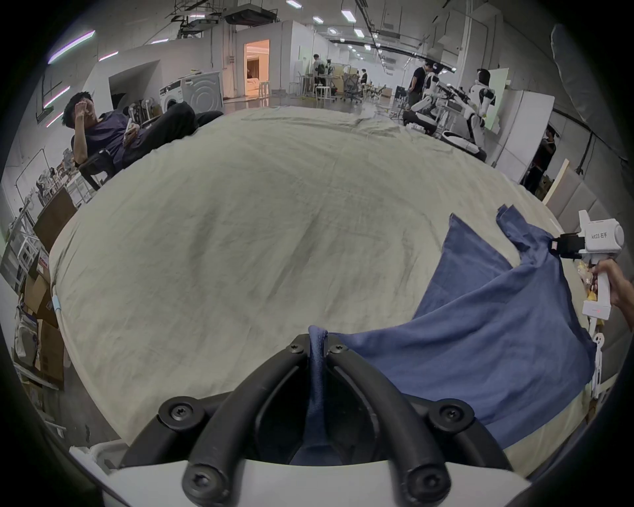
Which is closer to where the photo was taken from, point (239, 180) or point (344, 139)? Answer: Point (239, 180).
Distance between point (420, 297) and point (344, 139) please Answer: 0.435 m.
Determine whether point (427, 156) or point (441, 273) is closer to the camera. Answer: Point (441, 273).
